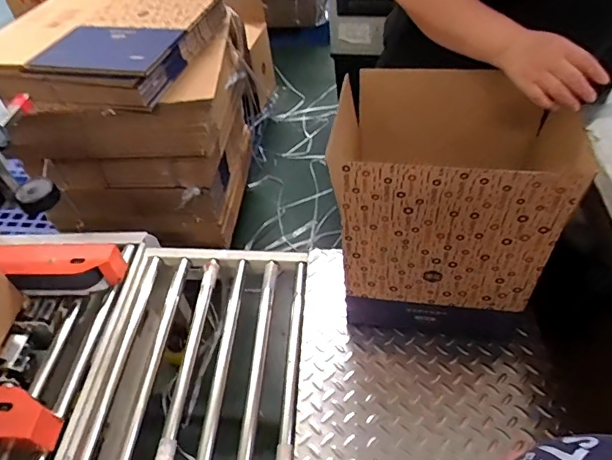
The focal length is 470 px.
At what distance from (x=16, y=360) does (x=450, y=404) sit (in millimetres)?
884

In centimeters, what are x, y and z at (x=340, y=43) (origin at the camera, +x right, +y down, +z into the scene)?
(9.9, -54.0, 137.5)

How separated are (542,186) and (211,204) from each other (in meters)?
0.93

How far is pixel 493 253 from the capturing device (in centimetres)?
71.2

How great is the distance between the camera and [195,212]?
133.8 cm

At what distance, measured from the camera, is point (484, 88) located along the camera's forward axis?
0.69m

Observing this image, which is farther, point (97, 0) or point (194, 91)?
point (97, 0)

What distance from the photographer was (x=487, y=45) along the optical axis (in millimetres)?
606

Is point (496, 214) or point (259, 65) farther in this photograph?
point (259, 65)

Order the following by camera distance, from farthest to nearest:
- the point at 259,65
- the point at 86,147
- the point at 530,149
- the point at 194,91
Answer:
the point at 259,65 > the point at 86,147 > the point at 194,91 > the point at 530,149

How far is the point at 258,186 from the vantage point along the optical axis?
1.67 meters

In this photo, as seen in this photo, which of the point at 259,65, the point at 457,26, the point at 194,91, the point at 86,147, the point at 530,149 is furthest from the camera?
the point at 259,65

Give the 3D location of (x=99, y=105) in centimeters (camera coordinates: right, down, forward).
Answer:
(-49.0, -29.6, 112.0)

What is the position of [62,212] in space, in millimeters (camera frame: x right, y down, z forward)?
(-724, -53, 1406)

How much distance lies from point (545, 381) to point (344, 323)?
1.205 feet

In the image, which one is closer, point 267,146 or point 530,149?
point 530,149

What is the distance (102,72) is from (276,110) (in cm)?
80.5

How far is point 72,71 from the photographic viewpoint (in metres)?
1.07

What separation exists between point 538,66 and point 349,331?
0.57m

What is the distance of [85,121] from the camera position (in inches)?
46.02

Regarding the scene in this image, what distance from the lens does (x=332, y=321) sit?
96.1 centimetres

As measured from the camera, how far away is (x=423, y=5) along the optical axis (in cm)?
65.2

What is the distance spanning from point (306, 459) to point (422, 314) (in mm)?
325
